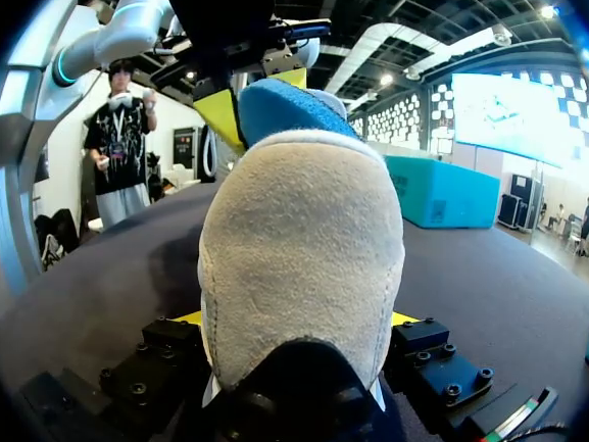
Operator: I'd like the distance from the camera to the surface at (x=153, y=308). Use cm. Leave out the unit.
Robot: 14.4
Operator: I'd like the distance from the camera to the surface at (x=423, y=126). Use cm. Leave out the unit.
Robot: 509.3
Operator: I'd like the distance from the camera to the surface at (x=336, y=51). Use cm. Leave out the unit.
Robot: 424.6
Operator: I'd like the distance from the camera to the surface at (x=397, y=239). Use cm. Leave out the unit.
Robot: 6.1
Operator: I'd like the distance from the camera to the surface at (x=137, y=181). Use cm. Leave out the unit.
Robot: 118.0
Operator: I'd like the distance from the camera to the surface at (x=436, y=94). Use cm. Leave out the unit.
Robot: 442.6
